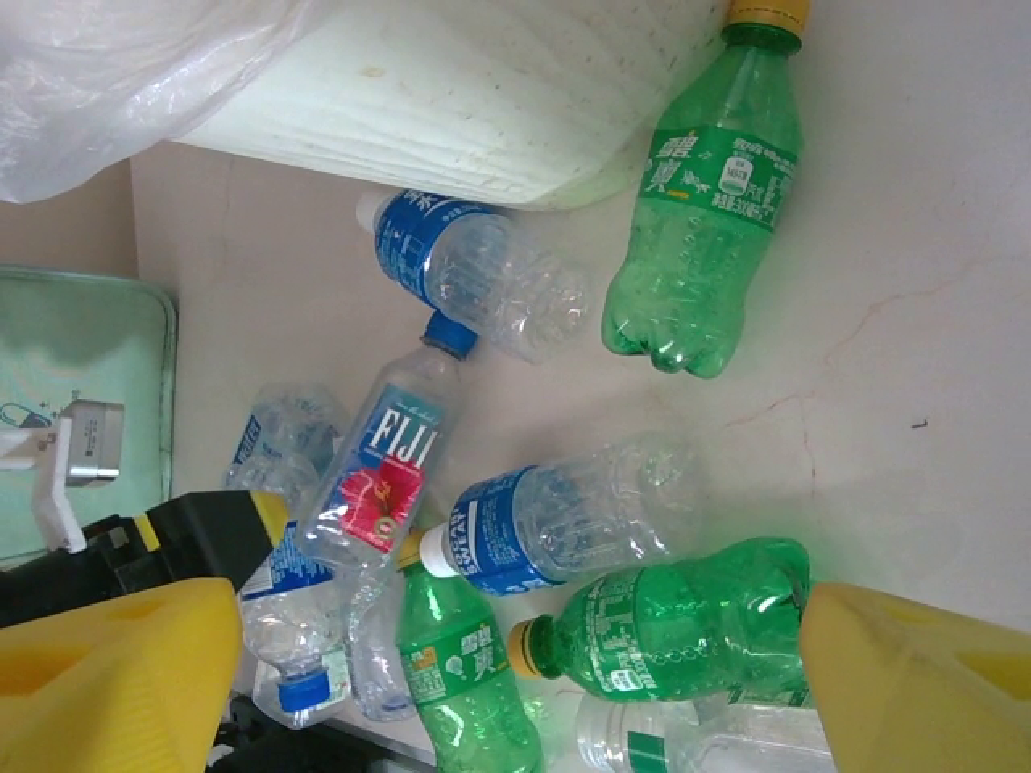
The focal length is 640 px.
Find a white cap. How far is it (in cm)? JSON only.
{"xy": [430, 548], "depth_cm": 36.5}
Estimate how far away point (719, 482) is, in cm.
30.9
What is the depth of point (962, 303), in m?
0.247
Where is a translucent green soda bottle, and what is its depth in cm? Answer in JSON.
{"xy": [728, 136], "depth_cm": 24.5}
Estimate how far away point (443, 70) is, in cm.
19.1
